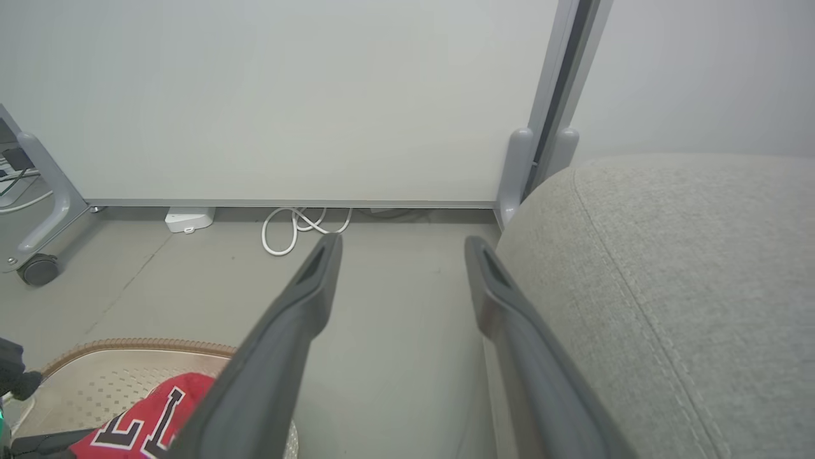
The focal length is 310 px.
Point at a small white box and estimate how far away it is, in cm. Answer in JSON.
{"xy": [187, 220], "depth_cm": 69.1}
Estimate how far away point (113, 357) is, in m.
0.340
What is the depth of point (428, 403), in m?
0.438
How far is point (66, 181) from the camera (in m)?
0.631
